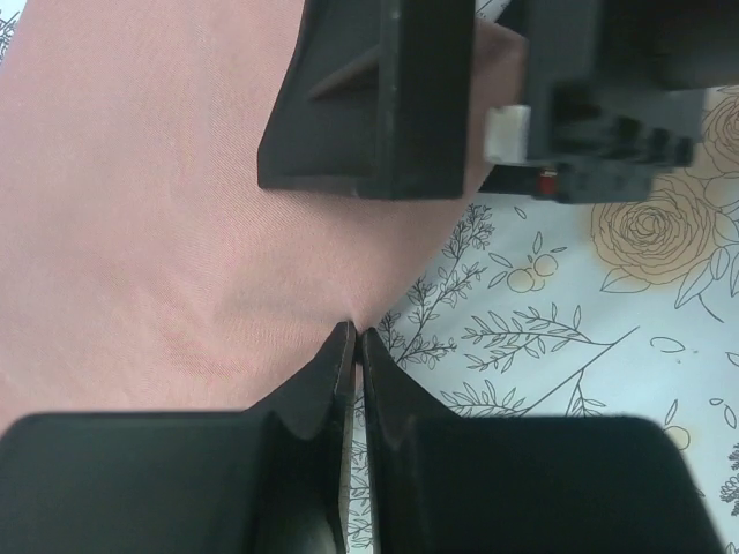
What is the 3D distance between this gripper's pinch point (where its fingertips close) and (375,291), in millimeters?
20

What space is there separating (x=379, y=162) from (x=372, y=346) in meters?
0.06

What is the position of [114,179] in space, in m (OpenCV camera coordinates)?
(-0.101, -0.042, 0.185)

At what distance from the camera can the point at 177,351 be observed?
0.18 m

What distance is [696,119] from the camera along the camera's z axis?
0.316 ft

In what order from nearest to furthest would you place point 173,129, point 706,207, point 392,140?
point 392,140 < point 706,207 < point 173,129

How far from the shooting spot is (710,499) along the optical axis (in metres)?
0.16

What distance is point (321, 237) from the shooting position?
0.16 metres

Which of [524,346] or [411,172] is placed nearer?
[411,172]

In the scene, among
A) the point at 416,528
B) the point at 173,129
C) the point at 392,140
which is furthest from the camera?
the point at 173,129

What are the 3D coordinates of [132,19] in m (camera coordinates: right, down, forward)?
(-0.089, -0.103, 0.175)

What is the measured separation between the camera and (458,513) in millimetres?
30

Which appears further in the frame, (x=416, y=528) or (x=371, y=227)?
(x=371, y=227)

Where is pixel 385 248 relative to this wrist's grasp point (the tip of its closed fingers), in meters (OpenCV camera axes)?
(0.010, -0.029, 0.009)

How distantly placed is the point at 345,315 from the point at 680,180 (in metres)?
0.12

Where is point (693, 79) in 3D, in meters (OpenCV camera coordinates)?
(0.056, -0.034, 0.075)

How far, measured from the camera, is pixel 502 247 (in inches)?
6.70

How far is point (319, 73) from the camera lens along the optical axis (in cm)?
10.5

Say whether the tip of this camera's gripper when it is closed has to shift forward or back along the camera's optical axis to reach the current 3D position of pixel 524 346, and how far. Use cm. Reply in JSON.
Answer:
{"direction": "forward", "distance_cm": 2.1}

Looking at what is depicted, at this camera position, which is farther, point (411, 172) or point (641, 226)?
point (641, 226)

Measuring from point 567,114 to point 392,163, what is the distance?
0.088 feet

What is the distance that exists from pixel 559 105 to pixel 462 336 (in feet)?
0.39

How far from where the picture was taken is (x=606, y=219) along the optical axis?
0.16 m

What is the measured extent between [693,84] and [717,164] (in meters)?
0.10

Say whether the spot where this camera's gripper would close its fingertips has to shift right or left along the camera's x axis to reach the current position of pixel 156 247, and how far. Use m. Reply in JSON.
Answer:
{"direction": "left", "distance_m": 0.081}

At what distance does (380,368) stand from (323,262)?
67 millimetres

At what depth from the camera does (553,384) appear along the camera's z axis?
0.551 ft
